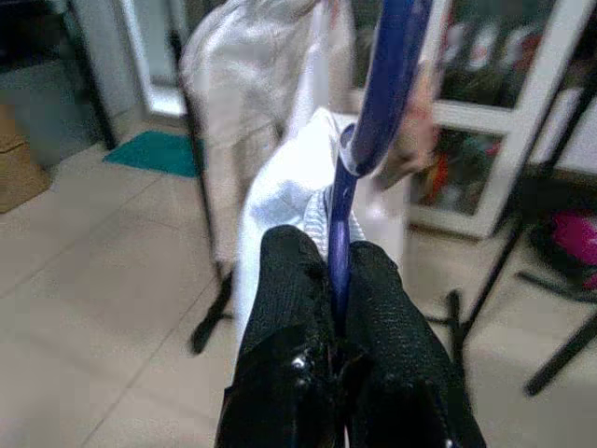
point (257, 344) ↔ point (437, 347) distance (centimeters):
3.0
point (65, 427) ↔ point (345, 33) distance (centimeters):
97.2
point (395, 88) ↔ point (154, 379) distance (centimeters):
97.4
